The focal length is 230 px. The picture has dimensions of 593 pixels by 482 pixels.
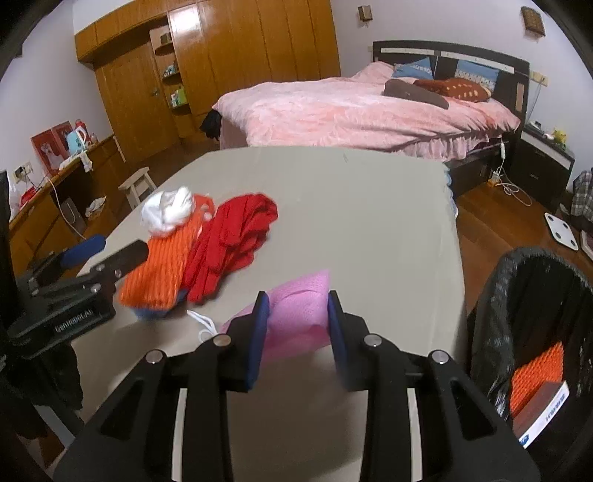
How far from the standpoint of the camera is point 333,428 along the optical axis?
112mm

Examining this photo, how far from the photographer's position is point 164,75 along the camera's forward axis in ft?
6.474

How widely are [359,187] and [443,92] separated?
4.431 ft

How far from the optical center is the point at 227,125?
1213mm

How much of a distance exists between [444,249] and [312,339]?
187 mm

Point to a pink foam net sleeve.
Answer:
[297, 315]

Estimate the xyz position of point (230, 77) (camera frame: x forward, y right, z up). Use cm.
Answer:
(226.8, -86.6, 214.4)

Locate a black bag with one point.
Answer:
(526, 315)

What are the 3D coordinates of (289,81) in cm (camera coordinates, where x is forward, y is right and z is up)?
(261.9, -10.9, 228.4)

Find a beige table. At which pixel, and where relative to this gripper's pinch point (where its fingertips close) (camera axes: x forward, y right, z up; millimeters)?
(333, 207), offset (154, 44, 81)

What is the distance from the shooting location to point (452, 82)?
0.979 meters

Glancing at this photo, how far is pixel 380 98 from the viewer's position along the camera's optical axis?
2.450 ft

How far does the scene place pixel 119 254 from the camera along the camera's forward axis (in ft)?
0.397

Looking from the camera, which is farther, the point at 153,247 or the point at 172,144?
the point at 172,144

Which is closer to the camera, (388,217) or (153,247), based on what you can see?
(153,247)

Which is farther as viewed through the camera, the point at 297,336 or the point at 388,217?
the point at 388,217

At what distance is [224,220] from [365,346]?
0.174 meters

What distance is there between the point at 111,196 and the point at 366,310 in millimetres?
1977

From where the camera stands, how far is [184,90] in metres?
2.182

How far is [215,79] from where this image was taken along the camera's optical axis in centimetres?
221.0
